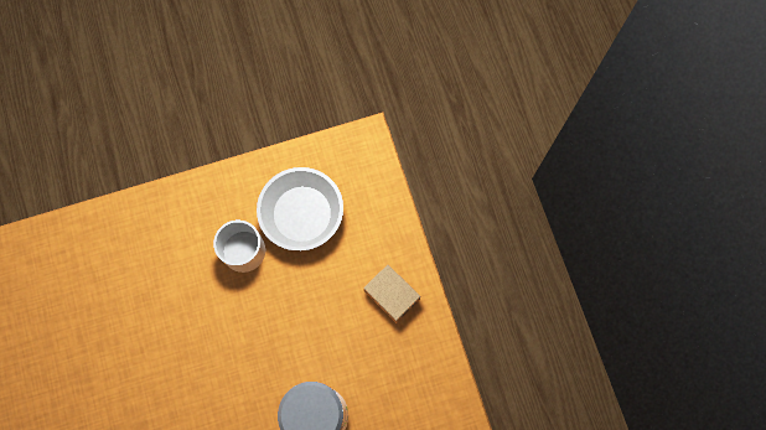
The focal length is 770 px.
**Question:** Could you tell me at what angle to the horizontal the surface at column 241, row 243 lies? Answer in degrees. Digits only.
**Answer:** 0

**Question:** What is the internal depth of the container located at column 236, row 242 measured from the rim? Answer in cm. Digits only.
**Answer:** 4.3

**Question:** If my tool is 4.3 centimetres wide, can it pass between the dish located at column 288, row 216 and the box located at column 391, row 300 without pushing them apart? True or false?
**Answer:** true

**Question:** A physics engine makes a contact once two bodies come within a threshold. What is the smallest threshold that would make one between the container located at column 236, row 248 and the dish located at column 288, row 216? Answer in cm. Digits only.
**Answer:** 0.5

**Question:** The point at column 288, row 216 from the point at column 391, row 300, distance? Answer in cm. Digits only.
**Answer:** 16.5

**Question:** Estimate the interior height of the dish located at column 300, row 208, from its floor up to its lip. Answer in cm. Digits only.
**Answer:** 2.4

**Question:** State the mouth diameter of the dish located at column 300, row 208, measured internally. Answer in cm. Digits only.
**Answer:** 9.4

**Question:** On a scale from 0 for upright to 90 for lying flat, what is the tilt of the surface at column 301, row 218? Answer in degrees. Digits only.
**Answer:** 90

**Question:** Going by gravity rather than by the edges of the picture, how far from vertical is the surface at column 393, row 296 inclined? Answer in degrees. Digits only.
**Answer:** 90

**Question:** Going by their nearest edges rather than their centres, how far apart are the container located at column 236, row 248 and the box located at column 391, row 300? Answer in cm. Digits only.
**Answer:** 12.8

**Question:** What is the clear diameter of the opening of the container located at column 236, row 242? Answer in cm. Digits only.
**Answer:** 4.9

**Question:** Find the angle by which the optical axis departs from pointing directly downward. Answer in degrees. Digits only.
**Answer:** 15

